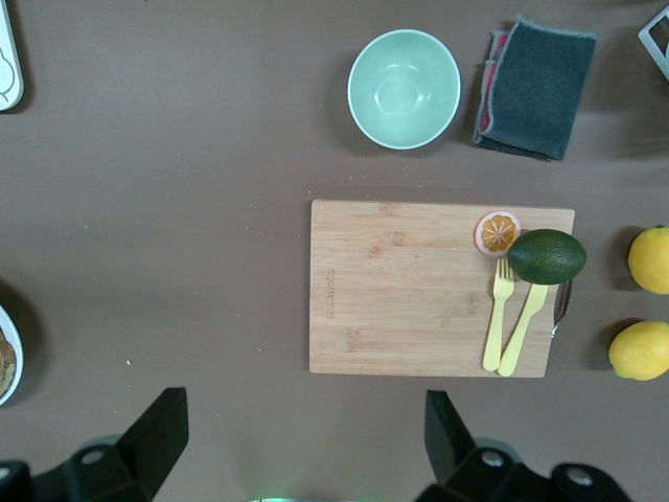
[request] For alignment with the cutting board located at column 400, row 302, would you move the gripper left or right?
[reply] Right
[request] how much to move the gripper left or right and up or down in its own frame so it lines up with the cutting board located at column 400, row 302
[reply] 3.9 in right and 1.9 in down
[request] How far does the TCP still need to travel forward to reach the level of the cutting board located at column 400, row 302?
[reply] 14.4 in
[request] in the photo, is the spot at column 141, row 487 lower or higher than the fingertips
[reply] Lower
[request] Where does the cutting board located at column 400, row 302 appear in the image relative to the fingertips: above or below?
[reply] Above
